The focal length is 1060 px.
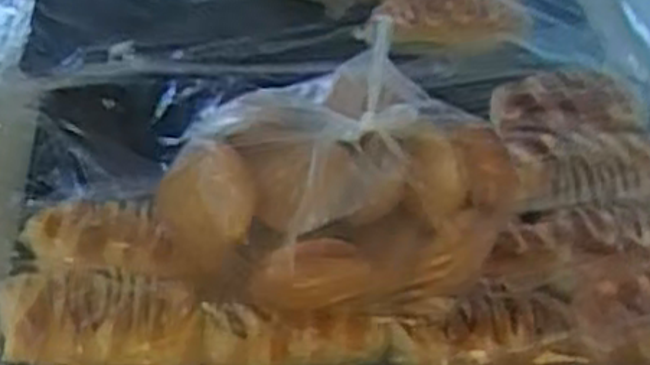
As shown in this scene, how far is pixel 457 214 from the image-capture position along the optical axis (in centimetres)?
78.4

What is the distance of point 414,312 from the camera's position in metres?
0.784

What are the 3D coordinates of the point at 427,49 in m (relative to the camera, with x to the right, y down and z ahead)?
(0.103, -0.134, 1.078)

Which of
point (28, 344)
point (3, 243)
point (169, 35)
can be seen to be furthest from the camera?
point (169, 35)

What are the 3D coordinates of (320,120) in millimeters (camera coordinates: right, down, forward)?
(-3, -45, 773)

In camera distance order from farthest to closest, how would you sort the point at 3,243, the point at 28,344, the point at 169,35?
the point at 169,35 → the point at 3,243 → the point at 28,344

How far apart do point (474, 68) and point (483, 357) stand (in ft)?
1.152

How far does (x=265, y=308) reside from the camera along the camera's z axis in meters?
0.784

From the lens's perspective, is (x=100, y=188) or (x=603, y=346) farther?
(x=100, y=188)

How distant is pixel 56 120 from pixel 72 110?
21 millimetres

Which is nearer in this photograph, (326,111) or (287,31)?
(326,111)

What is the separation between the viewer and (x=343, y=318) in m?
0.795

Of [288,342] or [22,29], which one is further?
[22,29]

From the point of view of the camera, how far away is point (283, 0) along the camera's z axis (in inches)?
47.01

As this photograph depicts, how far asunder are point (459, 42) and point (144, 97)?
0.322m

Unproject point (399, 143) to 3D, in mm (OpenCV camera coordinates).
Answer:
(54, -28, 765)

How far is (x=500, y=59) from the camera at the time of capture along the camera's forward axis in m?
1.037

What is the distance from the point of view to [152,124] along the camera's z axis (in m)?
1.012

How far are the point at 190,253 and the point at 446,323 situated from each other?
198 millimetres

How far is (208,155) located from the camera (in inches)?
30.14

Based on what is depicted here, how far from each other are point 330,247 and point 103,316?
18.0 centimetres

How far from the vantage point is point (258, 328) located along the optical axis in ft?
2.600

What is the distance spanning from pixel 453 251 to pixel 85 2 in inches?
24.74
